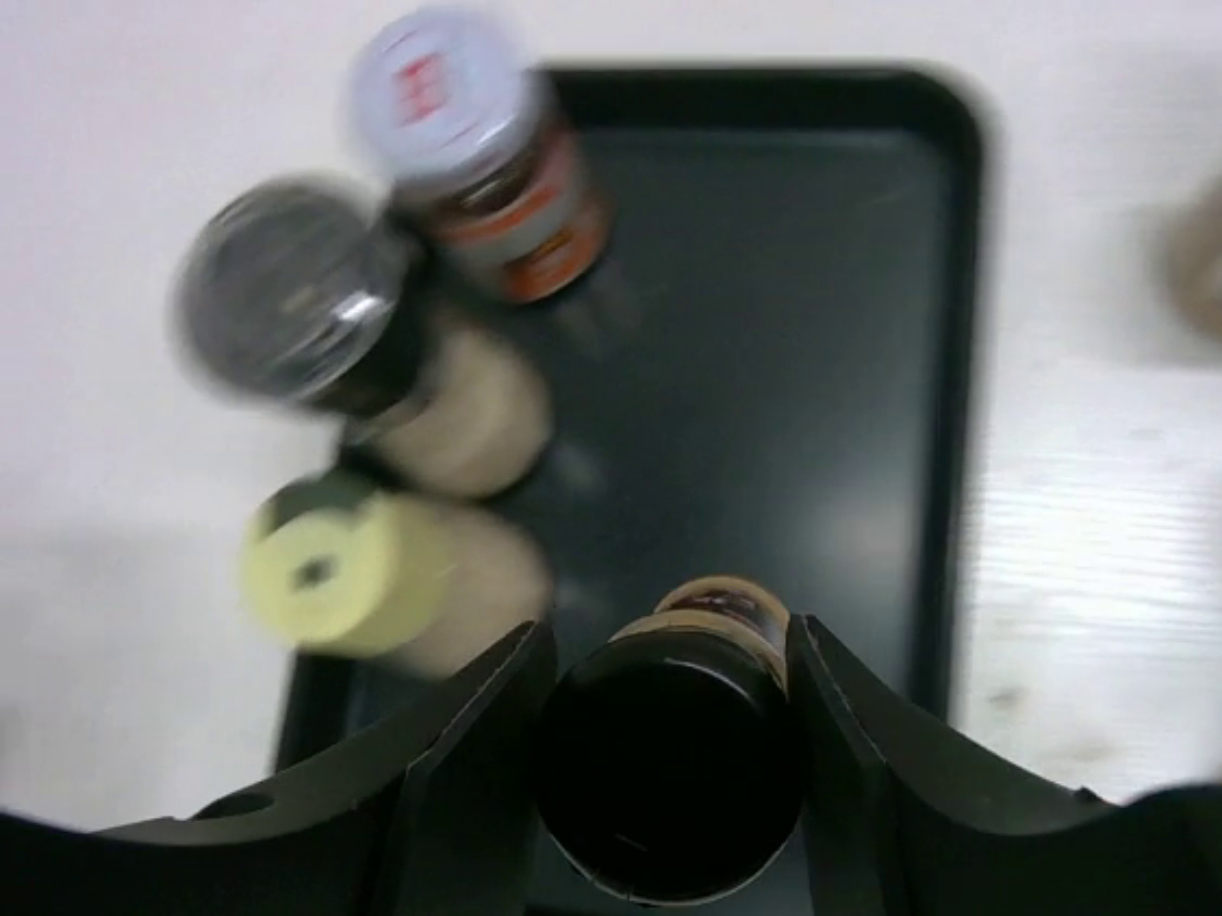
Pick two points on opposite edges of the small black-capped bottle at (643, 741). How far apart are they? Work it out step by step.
True span ≈ 3.6 cm
Opposite edges: (539, 741), (797, 741)
Apparent span = 797 − 539 = 258 px
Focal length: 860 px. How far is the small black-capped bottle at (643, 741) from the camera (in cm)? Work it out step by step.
Distance from the camera = focal length × true span / apparent span = 860 × 3.6 / 258 = 12.0 cm
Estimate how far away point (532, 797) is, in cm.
12.6
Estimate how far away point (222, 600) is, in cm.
35.3
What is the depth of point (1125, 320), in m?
0.32
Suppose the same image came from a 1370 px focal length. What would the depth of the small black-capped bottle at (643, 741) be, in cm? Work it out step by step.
Distance from the camera = focal length × true span / apparent span = 1370 × 3.6 / 258 = 19.1 cm
